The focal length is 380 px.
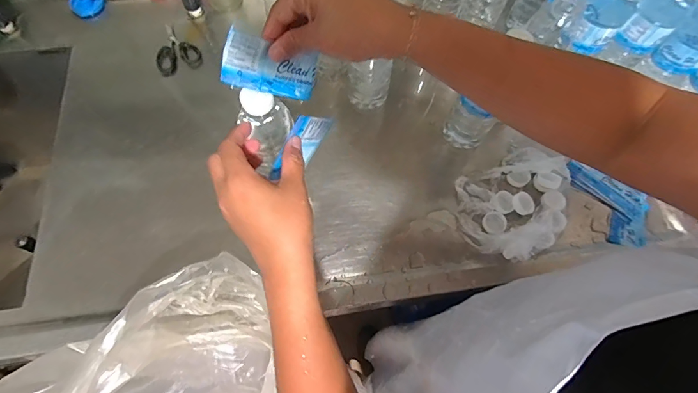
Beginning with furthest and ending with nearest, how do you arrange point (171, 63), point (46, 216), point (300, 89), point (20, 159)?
point (20, 159) > point (171, 63) > point (46, 216) > point (300, 89)

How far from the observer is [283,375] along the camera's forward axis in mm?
311

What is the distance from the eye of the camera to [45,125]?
2.843 feet

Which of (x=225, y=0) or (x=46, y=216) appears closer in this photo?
(x=46, y=216)

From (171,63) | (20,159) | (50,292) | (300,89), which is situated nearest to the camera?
(300,89)

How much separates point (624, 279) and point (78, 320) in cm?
56.1

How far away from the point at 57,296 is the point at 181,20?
482 millimetres

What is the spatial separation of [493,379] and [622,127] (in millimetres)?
216

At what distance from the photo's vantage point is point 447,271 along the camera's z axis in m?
0.495

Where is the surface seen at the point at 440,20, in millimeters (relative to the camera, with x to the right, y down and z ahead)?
(71, -137, 291)

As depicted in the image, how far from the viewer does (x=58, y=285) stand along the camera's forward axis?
0.478m

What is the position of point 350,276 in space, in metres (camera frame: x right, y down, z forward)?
(0.002, 0.105, 0.492)

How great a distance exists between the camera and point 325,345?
0.984 ft

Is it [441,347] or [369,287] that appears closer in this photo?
[441,347]

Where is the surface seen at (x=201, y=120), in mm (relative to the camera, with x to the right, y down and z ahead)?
(-231, -119, 586)

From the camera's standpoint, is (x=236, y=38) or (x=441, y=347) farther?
(x=441, y=347)

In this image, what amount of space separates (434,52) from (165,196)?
1.446 feet

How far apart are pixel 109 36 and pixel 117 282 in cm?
44.6

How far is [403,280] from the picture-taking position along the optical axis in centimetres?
48.9

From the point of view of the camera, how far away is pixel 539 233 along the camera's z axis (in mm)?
500

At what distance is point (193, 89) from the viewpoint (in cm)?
60.4

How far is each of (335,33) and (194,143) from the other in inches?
14.27

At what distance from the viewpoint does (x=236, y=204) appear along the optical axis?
0.987ft
